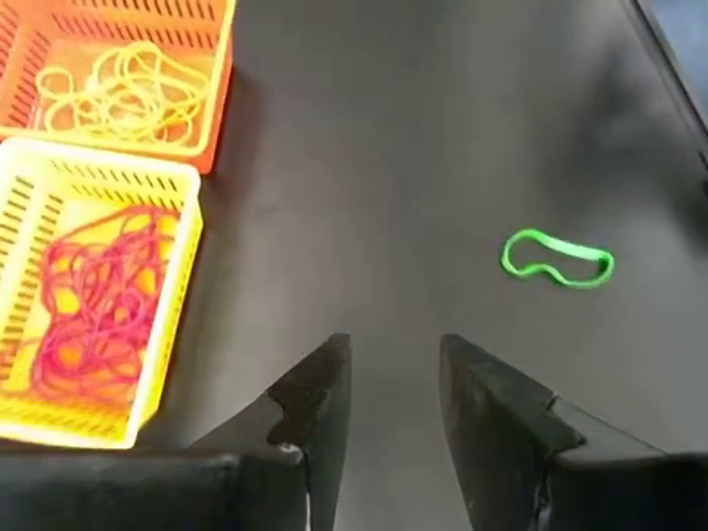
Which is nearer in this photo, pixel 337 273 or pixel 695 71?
pixel 337 273

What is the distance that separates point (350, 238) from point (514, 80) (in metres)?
0.167

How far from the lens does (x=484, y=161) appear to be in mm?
329

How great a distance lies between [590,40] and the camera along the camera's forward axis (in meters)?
0.352

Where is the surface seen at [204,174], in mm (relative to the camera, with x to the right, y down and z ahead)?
(-101, -61, 323)

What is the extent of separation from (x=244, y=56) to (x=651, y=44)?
30.1 centimetres

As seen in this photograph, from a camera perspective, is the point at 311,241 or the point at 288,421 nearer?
the point at 288,421

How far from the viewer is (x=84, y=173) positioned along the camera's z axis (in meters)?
0.280

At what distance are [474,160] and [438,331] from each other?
0.396 ft

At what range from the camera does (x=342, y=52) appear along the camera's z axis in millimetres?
345

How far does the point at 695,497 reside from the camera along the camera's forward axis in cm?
3.7

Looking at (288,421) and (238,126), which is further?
(238,126)

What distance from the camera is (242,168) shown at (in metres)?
0.325

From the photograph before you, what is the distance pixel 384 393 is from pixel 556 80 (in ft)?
0.831

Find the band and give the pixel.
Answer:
[556, 257]

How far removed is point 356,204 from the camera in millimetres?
321

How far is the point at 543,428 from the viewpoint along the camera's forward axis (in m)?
0.063

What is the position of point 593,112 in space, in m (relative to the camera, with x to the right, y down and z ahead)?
(0.171, -0.109, 0.339)
